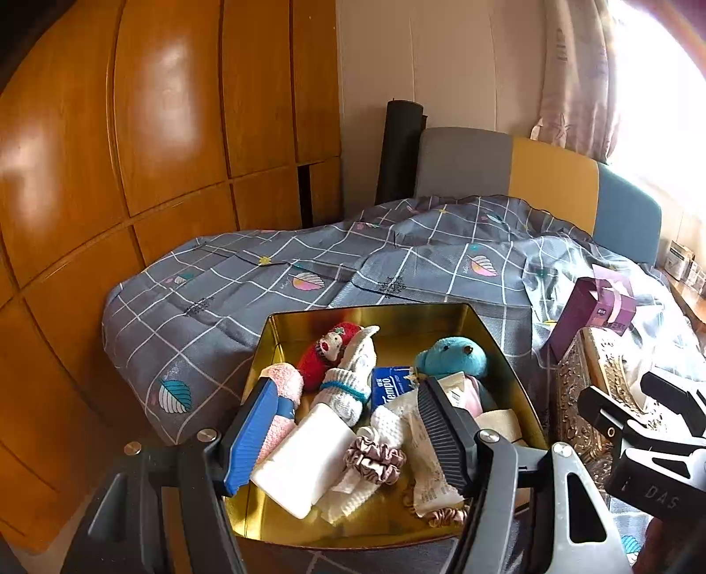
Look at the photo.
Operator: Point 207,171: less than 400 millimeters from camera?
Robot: no
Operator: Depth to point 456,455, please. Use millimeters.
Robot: ~70 millimeters
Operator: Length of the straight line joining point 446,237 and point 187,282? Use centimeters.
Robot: ~64.6 centimeters
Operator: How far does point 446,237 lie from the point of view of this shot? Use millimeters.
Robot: ~648 millimeters
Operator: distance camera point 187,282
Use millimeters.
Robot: ~552 millimeters
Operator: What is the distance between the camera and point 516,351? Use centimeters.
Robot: ~33.3 centimeters
